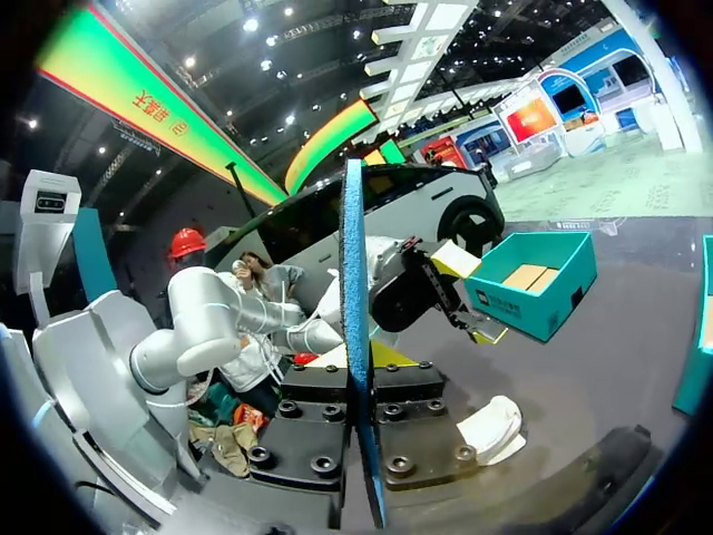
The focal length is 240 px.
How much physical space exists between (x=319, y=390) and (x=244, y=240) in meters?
2.956

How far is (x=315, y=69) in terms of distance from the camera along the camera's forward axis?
453.8 centimetres

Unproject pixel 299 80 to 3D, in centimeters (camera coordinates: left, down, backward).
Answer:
(160.7, -450.3, -465.7)

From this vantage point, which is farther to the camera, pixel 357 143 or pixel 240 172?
pixel 357 143

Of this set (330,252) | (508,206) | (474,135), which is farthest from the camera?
(474,135)

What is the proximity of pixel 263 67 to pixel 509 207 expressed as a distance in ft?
20.441

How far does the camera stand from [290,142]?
21.529 feet

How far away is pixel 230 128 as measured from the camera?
4.945 m

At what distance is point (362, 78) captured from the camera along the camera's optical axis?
5.486m

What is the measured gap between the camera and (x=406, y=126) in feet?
22.490

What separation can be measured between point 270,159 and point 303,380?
25.319 feet

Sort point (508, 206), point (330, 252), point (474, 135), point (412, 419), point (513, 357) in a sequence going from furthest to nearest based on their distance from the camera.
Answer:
point (474, 135)
point (508, 206)
point (330, 252)
point (513, 357)
point (412, 419)

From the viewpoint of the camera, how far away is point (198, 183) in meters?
5.675

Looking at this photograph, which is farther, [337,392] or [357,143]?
[357,143]

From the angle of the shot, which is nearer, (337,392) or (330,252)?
(337,392)

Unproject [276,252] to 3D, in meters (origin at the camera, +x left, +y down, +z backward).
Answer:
(1.011, -0.056, -2.683)

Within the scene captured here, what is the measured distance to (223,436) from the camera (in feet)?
3.850

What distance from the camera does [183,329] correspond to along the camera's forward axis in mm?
305

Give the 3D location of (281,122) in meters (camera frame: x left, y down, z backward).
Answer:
(2.339, -3.912, -5.769)

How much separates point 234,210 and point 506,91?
10.371 metres

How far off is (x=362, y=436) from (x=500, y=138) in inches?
344.18

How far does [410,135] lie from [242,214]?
5772 mm

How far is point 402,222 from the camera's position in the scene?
2738 mm
